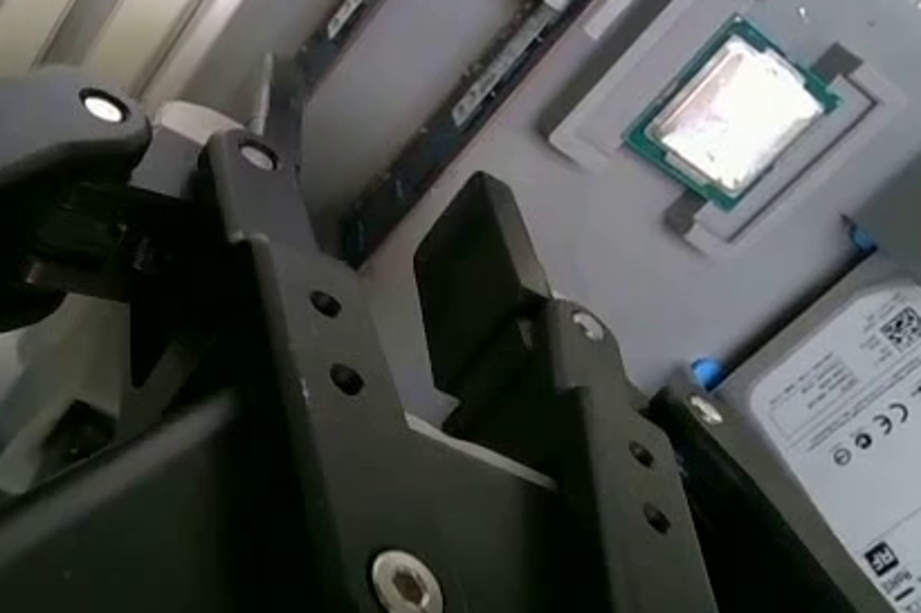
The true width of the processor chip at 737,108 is 3.5 cm.
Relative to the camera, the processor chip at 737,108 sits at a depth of 20.4 cm.
